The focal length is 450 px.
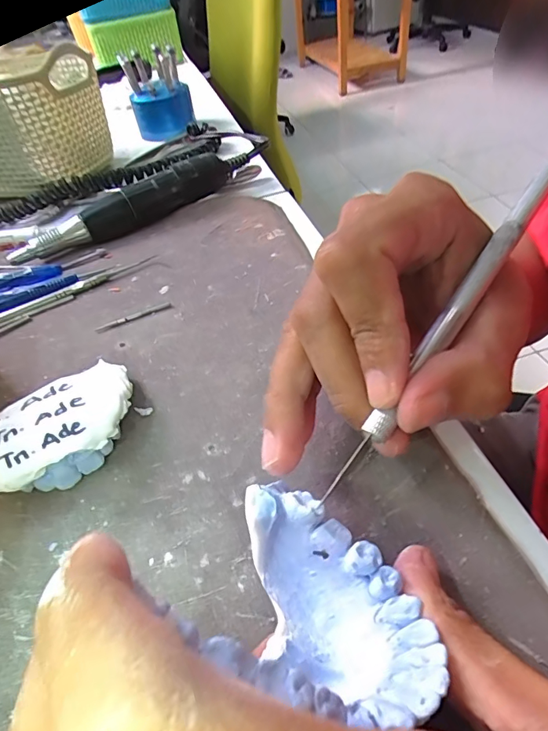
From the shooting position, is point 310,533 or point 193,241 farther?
point 193,241

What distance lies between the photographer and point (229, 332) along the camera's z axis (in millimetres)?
224

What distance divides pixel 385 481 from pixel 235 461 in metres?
0.056

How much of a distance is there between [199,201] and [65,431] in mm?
214

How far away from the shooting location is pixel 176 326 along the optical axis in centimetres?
23.2

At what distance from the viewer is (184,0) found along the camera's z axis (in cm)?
128.3

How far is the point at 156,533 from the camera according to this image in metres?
0.155

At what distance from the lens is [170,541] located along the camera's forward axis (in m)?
0.153

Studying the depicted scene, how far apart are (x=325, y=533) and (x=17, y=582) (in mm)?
106

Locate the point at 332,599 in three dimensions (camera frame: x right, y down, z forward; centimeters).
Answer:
(1.6, 6.3, 12.0)

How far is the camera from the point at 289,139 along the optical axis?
2390 mm

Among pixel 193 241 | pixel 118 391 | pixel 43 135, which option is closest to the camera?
pixel 118 391

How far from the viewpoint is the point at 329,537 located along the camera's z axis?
0.123 m

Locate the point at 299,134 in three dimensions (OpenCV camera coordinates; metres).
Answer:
(0.139, -1.251, 2.411)

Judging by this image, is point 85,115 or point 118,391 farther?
point 85,115

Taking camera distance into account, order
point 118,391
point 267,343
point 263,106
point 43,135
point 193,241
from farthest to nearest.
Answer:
point 263,106, point 43,135, point 193,241, point 267,343, point 118,391

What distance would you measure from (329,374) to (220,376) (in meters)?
0.079

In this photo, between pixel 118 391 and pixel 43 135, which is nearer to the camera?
pixel 118 391

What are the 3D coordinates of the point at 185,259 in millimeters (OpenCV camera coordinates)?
(-55, -66, 275)

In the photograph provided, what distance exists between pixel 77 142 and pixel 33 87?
0.171 feet

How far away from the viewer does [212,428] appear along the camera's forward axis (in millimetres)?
183

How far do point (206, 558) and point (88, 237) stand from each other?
23.4 cm

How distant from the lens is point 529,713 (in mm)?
87
